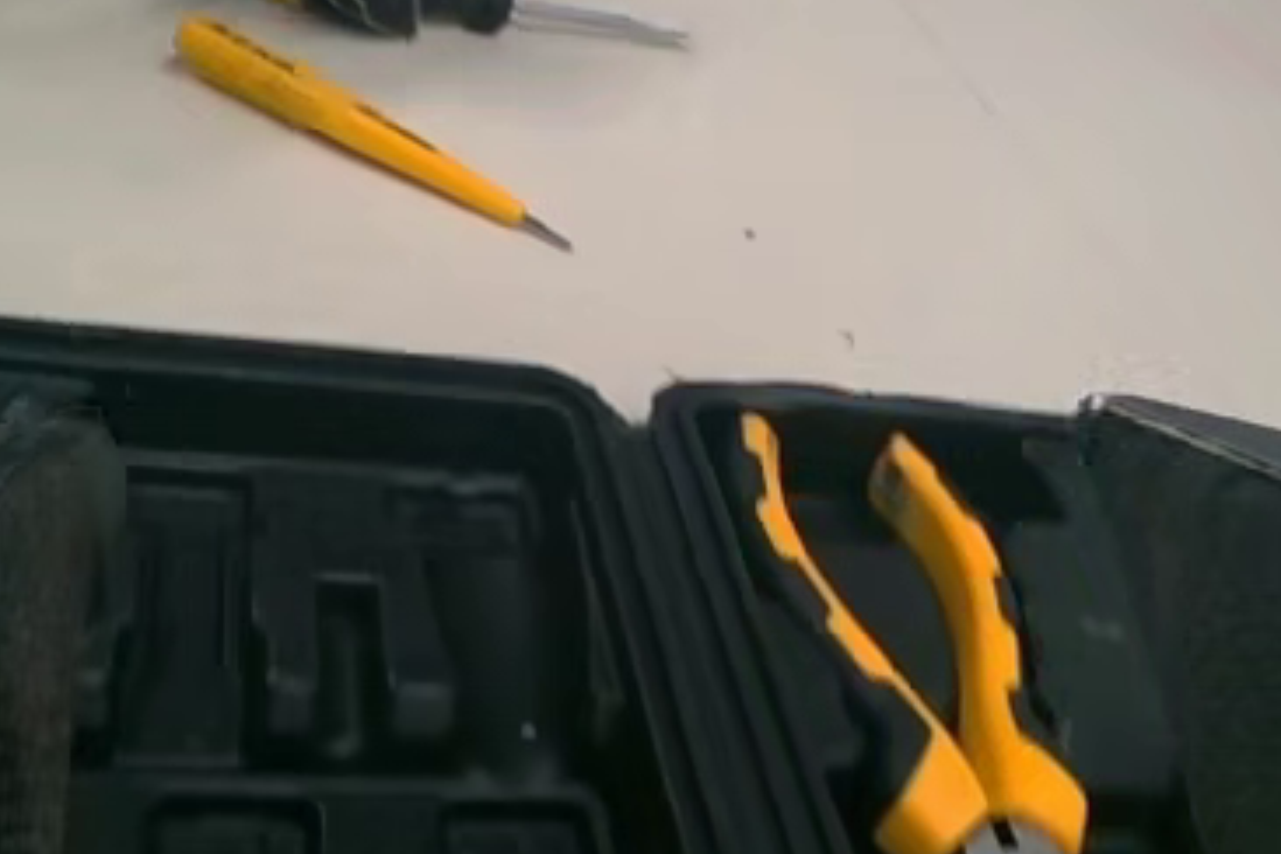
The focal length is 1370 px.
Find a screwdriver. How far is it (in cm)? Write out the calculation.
Location: (243, 68)
Edge pixels: (177, 35), (528, 210)
Size in pixels = √((528 − 177)² + (210 − 35)²) = 392 px
Real size ≈ 10.8 cm
Depth = focal length × real size / size in pixels = 1370 × 10.8 / 392 = 37.7 cm
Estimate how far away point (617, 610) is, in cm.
22.8
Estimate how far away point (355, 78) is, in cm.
39.3
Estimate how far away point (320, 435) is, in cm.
25.6
